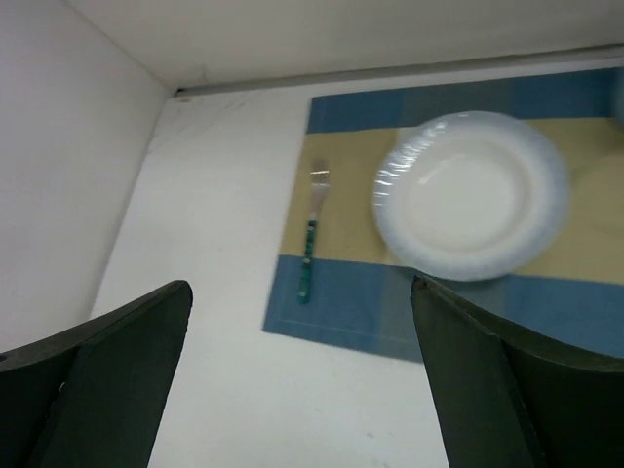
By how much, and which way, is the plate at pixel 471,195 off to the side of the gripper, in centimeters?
About 19.4 centimeters to the right, I think.
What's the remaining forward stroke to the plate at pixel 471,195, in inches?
9.8 inches ahead.
